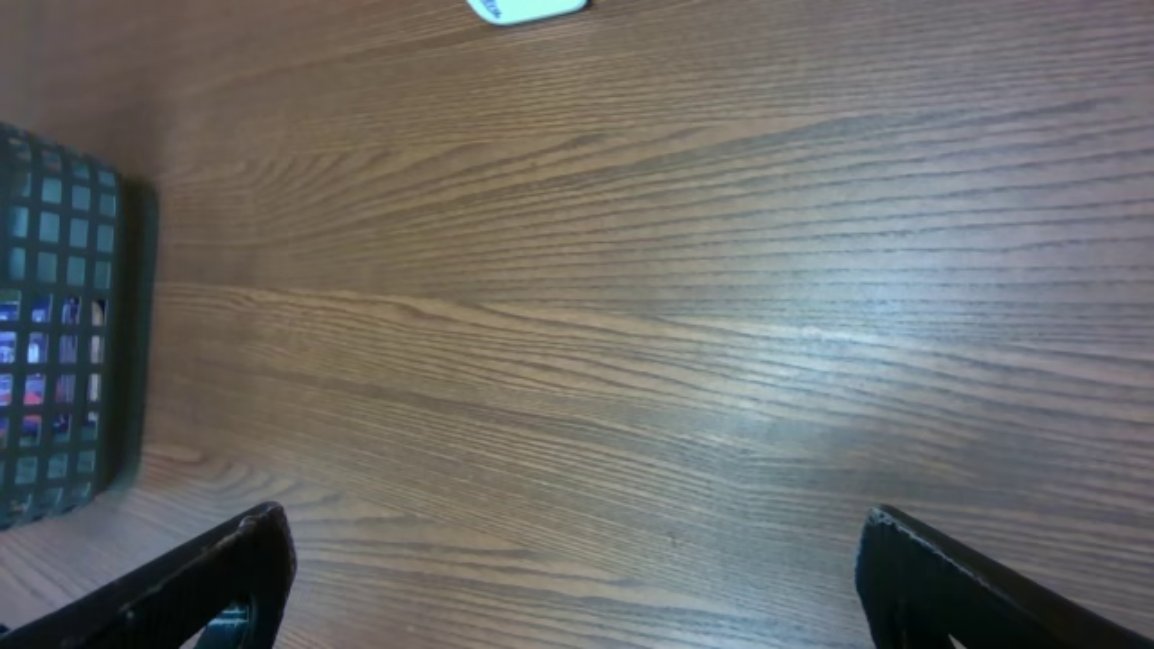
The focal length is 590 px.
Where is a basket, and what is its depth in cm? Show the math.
Location: (78, 240)
Edges: (77, 154), (77, 505)
Size in pixels = 505 - 154 = 351 px
True size ~ 33.3 cm
Distance from the camera = focal length * true size / size in pixels = 590 * 33.3 / 351 = 56.0 cm
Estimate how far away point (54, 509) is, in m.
0.528
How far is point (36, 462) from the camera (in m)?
0.511
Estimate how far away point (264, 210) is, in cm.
54.4
